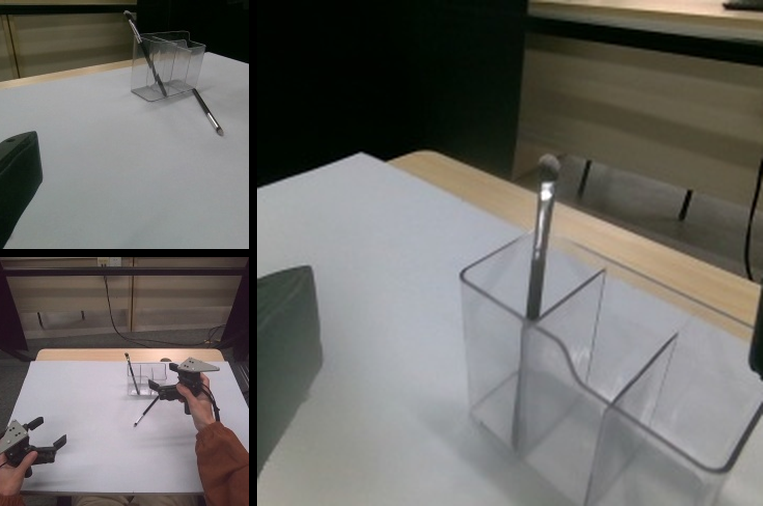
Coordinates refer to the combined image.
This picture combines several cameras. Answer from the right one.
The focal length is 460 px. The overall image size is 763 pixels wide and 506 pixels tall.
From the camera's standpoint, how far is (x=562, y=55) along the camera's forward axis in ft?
4.962

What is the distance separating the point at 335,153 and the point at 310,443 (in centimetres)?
76.9

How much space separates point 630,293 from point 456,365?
131 mm

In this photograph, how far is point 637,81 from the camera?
54.94 inches

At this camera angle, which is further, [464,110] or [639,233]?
[639,233]

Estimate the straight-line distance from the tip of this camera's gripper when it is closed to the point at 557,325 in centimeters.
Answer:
9.9

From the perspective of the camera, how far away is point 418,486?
0.230 meters

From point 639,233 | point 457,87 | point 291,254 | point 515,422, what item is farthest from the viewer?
point 639,233

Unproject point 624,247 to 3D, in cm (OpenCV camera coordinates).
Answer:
(11.1, -0.5, 44.8)

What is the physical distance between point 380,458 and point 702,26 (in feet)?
4.176

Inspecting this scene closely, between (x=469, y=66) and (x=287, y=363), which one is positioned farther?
(x=469, y=66)

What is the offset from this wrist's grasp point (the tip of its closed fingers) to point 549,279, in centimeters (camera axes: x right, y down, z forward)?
(1.6, 0.8, 13.2)

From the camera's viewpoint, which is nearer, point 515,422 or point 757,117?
point 515,422

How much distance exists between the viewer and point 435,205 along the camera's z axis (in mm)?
466

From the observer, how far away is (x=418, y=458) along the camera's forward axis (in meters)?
0.242

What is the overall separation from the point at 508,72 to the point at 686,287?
1.035 m

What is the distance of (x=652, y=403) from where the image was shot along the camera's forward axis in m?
0.226

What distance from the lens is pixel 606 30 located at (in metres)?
1.004

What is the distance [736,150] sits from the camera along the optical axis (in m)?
1.302

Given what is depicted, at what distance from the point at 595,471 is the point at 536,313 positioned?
8.0cm

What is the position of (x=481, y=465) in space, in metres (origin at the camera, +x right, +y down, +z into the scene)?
(-0.015, 0.112, 0.240)

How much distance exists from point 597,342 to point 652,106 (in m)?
1.314

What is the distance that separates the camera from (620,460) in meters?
0.180

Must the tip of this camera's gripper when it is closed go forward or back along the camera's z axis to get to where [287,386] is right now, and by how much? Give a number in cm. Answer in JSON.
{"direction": "back", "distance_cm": 3.8}

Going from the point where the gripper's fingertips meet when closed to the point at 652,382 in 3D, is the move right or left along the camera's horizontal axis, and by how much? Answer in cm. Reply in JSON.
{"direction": "right", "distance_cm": 5.8}

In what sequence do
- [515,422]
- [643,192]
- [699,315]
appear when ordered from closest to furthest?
[699,315] < [515,422] < [643,192]

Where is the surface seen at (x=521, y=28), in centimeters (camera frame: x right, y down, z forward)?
(2.9, -57.8, 117.4)
